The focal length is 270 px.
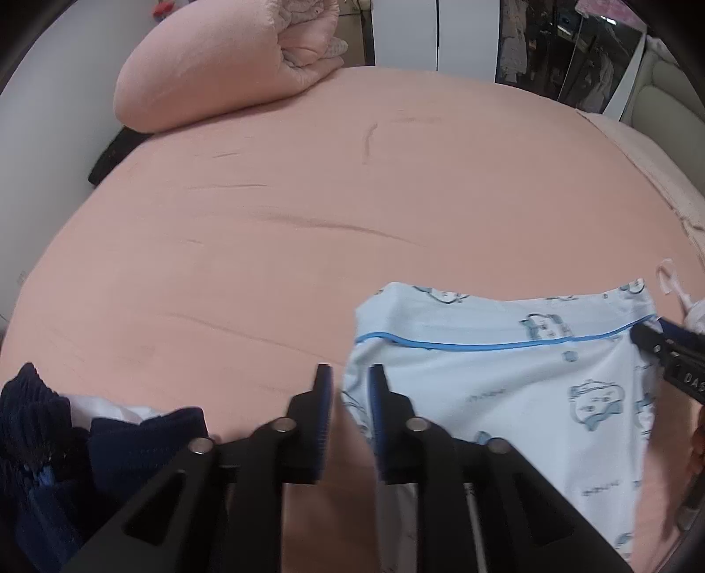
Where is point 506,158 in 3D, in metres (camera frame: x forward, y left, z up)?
(0.281, -0.210, 0.189)

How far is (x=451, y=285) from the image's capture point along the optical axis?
176 mm

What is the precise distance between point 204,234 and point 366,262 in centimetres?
15.7

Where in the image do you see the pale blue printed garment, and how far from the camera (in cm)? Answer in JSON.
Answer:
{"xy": [506, 384], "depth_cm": 12.0}

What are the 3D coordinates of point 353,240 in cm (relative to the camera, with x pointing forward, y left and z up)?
(20.4, -0.3, 4.5)

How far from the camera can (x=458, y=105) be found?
0.412 meters

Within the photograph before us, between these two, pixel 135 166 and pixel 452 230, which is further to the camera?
pixel 135 166

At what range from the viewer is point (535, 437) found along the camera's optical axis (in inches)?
4.03

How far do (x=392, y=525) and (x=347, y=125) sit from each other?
44.5 cm

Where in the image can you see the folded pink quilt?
[211,66]

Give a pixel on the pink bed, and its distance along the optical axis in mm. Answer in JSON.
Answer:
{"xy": [308, 212], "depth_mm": 228}

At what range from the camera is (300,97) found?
470 millimetres

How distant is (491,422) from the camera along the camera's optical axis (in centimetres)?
11.2

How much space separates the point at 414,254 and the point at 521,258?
9.3 cm

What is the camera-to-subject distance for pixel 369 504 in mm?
107

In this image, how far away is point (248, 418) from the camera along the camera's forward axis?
0.135 meters

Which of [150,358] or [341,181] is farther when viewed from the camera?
[341,181]

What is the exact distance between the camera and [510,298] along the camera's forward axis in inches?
6.59

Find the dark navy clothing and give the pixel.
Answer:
(39,441)

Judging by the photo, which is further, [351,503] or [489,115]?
[489,115]

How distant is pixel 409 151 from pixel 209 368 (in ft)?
1.000
